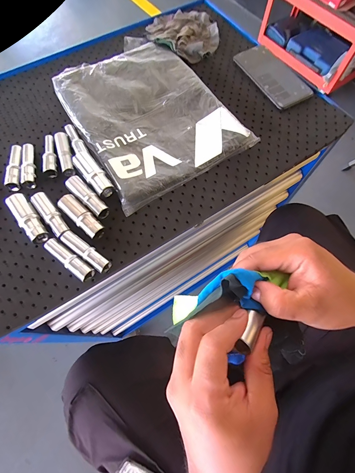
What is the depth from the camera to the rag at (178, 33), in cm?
53.3
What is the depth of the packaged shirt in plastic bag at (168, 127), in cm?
44.8
